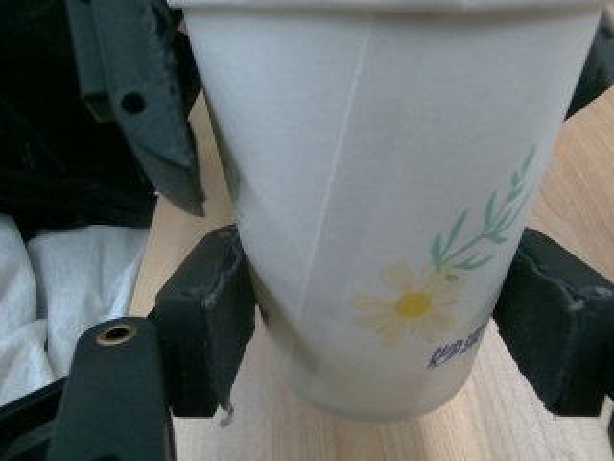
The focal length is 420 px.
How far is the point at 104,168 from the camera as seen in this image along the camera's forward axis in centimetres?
32.7

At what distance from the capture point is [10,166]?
295mm

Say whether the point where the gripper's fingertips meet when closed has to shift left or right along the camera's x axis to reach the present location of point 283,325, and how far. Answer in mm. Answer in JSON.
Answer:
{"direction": "left", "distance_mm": 22}

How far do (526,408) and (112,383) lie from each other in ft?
0.551

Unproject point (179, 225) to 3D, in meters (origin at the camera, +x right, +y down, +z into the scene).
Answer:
(-0.086, -0.003, 0.289)

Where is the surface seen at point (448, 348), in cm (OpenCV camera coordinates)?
(2.8, 2.4, 8.1)

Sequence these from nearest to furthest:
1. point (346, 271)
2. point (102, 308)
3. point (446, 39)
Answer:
point (446, 39) → point (346, 271) → point (102, 308)

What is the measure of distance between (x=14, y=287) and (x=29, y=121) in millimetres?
114

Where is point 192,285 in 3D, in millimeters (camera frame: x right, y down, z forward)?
(-20, 10, 74)

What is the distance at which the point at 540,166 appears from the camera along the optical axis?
0.206 ft

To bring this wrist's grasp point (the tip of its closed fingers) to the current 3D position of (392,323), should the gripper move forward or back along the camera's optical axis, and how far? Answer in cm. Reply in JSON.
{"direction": "back", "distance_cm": 3.7}

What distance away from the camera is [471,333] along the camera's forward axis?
0.269ft

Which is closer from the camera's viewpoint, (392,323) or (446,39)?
(446,39)

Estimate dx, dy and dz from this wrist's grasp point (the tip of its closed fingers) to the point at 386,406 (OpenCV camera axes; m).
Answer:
(0.000, 0.029, -0.023)

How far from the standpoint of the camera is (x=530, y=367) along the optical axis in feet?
0.258

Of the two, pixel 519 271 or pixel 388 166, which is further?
pixel 519 271

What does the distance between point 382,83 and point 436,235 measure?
0.025 meters

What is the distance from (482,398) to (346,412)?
11.0 cm

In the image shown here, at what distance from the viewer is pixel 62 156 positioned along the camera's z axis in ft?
1.016

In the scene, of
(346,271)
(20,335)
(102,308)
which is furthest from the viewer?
(102,308)

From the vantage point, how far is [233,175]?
72 millimetres

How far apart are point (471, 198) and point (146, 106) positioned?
0.062m

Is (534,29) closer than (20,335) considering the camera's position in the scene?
Yes

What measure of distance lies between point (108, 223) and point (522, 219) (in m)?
0.318

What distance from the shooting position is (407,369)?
3.21 inches

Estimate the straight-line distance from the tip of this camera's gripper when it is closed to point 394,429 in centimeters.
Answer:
10.1

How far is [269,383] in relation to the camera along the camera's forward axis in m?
0.202
